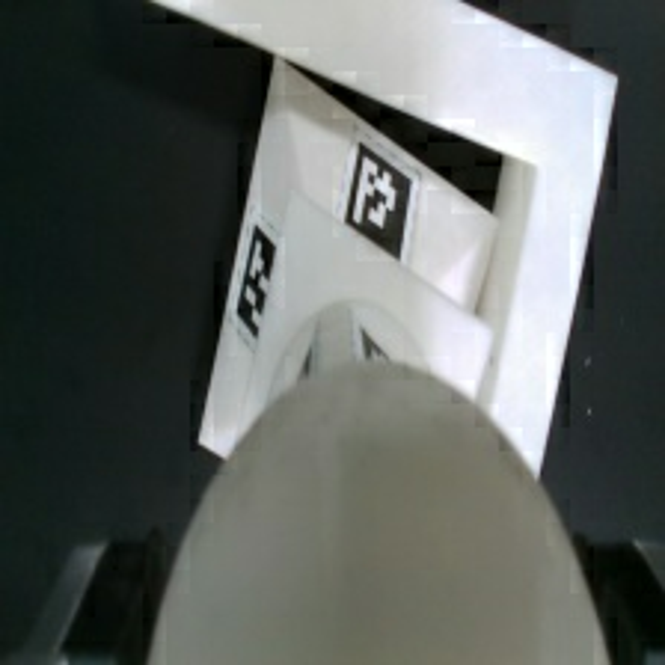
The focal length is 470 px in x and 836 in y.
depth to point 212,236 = 17.5 cm.
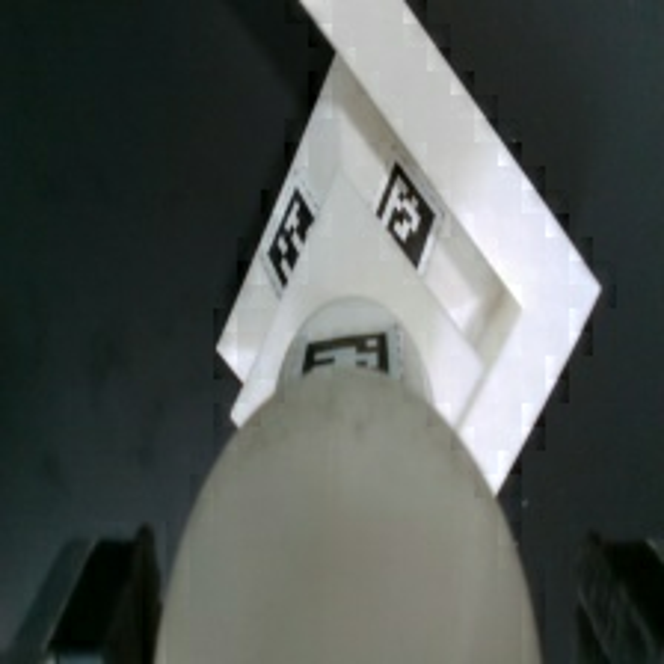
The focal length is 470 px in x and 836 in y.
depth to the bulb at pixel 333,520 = 6.7 cm.
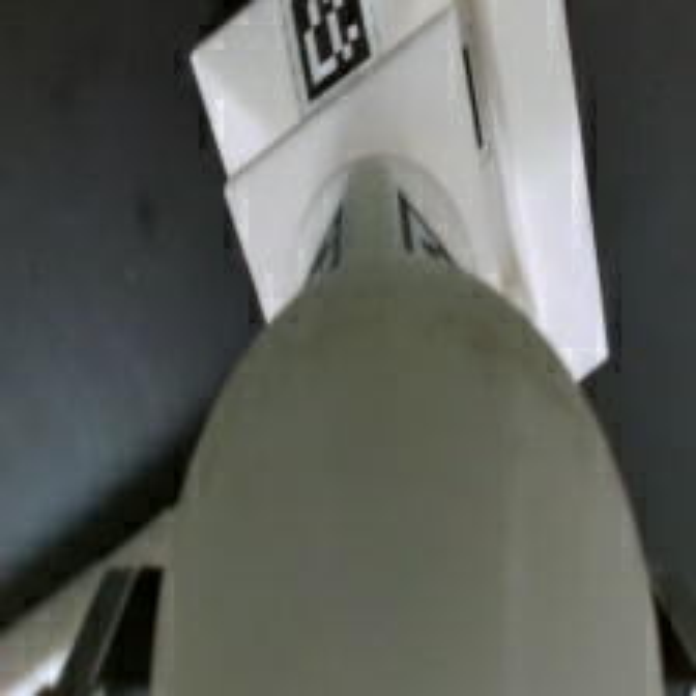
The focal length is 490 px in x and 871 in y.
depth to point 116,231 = 17.9 cm.
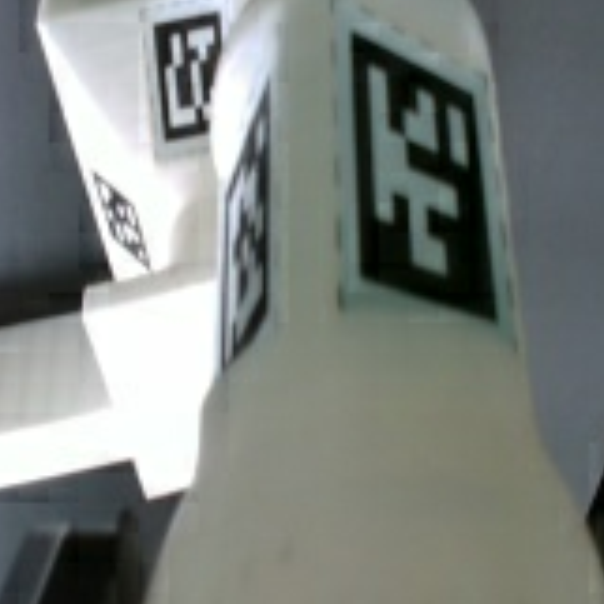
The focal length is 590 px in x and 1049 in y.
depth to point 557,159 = 24.0 cm.
